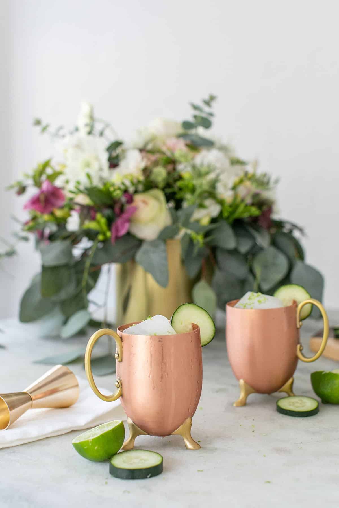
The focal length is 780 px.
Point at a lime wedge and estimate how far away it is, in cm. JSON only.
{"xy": [100, 441], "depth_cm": 72.2}
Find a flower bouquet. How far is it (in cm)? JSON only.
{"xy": [154, 222], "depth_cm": 111.9}
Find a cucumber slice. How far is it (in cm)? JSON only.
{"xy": [136, 464], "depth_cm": 70.8}
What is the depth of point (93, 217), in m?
1.14
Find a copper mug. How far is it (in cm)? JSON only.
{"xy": [155, 381], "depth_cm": 73.9}
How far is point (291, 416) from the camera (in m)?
0.84
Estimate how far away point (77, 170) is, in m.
1.14
